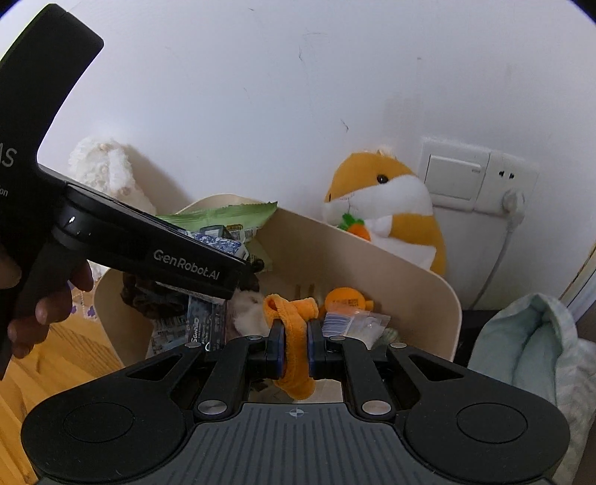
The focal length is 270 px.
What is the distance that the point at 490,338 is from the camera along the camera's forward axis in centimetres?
31.0

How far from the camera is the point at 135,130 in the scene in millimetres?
318

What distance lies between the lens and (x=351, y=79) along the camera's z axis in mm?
240

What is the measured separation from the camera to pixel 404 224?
0.244 meters

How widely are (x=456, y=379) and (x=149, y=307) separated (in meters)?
0.226

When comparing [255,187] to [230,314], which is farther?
[255,187]

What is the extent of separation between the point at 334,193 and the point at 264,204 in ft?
0.235

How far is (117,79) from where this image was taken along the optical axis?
0.846 ft

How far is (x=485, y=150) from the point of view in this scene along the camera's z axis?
0.253 meters

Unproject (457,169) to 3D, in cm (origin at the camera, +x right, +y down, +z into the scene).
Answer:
(19.6, -11.0, 27.7)

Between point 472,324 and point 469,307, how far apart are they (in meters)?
0.103

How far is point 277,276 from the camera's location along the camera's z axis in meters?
0.324

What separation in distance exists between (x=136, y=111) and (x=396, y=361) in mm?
406

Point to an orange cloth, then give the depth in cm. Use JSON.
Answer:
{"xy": [291, 310], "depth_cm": 13.7}

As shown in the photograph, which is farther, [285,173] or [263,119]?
[285,173]

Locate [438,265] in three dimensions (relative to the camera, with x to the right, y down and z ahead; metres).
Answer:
(0.144, 0.003, 0.251)

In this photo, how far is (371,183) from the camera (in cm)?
25.4

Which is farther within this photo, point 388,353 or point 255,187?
point 255,187

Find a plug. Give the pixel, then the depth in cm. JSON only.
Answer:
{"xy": [510, 198], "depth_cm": 27.2}
